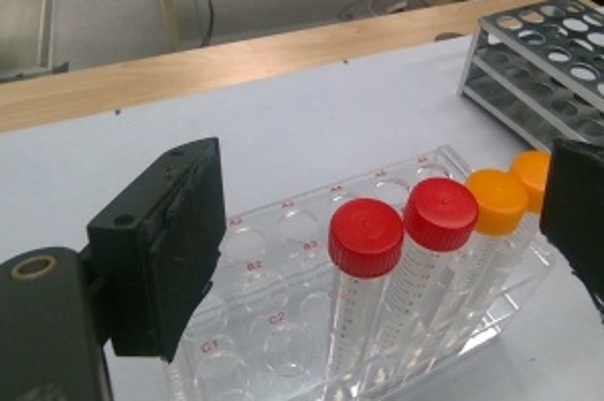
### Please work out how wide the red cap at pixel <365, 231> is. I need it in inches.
Approximately 0.8 in

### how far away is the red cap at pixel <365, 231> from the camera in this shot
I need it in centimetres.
Approximately 12.0 cm

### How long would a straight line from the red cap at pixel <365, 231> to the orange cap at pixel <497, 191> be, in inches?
Approximately 1.9 in

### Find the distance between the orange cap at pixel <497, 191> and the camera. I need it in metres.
Approximately 0.141 m

